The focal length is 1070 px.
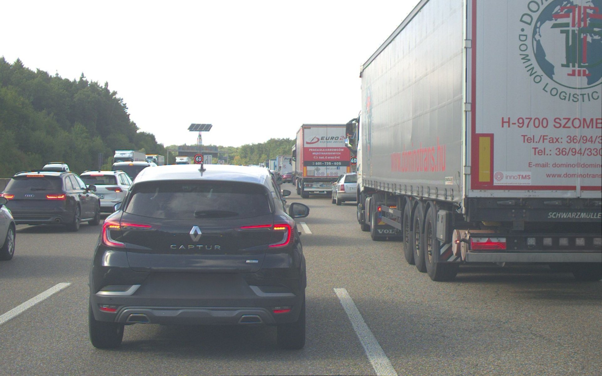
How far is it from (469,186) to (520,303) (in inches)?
57.9

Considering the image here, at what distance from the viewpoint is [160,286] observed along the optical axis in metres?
8.33

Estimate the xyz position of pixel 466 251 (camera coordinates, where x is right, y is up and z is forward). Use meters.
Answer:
(2.01, -0.81, 12.93)

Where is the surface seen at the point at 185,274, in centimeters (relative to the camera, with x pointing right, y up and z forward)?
(-88, -70, 835)

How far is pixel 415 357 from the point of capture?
29.4 ft

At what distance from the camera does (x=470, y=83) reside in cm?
1181

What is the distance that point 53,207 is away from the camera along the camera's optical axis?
24964 mm

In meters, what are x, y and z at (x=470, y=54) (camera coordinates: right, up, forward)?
(1.88, 1.42, 11.80)

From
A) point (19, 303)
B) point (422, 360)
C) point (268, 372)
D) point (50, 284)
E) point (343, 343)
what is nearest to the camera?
point (268, 372)

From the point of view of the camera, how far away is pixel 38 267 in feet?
54.0

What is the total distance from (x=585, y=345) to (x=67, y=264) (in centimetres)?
964

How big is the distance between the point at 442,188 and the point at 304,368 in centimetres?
622

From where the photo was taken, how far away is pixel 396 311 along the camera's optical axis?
11.6 metres

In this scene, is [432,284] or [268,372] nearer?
[268,372]

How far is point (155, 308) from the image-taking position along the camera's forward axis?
27.2 ft

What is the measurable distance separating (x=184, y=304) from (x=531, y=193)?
4927 mm

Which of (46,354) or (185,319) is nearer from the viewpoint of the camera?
(185,319)

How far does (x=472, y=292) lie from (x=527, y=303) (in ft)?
5.18

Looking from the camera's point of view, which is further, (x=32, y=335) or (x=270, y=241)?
(x=32, y=335)

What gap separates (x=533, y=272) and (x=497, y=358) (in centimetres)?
762

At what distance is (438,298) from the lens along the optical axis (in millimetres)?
12836

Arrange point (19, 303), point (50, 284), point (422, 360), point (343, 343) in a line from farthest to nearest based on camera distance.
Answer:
point (50, 284) > point (19, 303) > point (343, 343) > point (422, 360)

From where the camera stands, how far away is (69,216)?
24923mm
